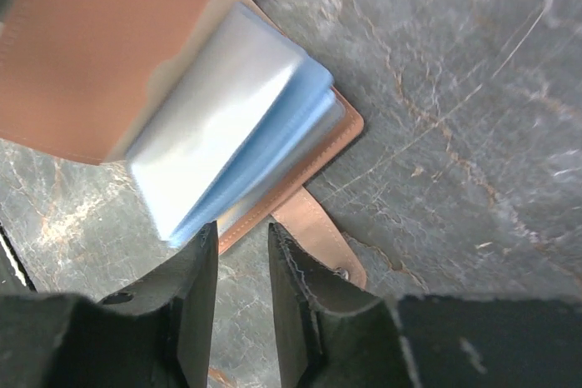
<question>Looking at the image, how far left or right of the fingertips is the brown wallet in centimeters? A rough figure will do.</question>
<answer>5 centimeters to the left</answer>
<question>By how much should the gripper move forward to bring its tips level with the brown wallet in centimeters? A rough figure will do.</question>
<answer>approx. 4 centimeters</answer>
